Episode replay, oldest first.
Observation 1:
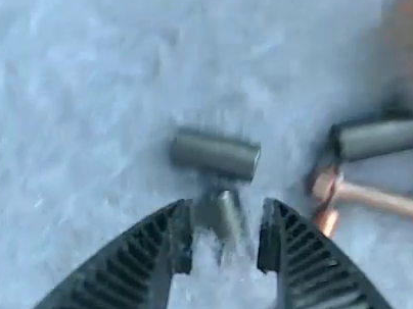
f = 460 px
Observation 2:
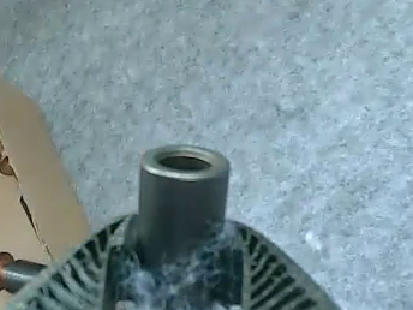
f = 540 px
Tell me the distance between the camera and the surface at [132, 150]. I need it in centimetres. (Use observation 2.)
29.2 cm.
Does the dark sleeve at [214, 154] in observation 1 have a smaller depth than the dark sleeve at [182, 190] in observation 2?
No.
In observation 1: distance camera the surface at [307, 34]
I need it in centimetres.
20.0 cm.
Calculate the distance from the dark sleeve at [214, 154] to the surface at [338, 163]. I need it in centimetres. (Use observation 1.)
5.5 cm.
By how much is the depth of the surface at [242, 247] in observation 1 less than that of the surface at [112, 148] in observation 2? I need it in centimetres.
10.3 cm.
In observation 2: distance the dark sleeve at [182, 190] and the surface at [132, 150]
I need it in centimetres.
18.8 cm.
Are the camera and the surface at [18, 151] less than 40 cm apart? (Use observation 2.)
Yes.
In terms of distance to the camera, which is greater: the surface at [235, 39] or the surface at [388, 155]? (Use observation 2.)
The surface at [235, 39].
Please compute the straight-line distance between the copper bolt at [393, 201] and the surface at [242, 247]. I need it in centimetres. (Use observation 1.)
6.5 cm.
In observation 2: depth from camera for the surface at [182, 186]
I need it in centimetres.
10.8 cm.
